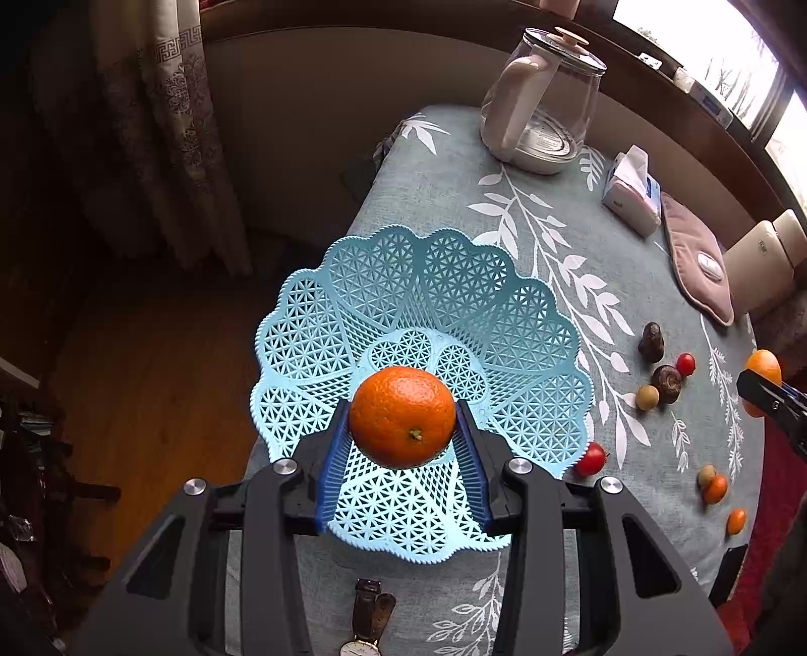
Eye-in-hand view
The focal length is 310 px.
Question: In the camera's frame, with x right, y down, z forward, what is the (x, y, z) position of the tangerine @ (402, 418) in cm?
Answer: (0.1, 2.8, 9.8)

